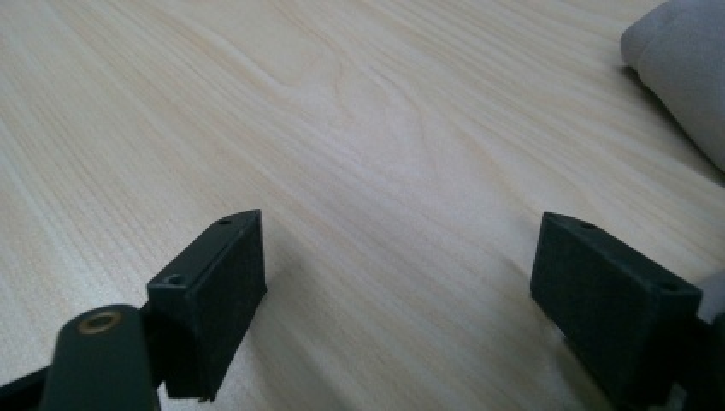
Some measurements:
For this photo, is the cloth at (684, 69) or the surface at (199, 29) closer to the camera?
the cloth at (684, 69)

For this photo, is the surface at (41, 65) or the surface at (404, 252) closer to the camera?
the surface at (404, 252)

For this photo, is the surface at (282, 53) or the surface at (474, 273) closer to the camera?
the surface at (474, 273)

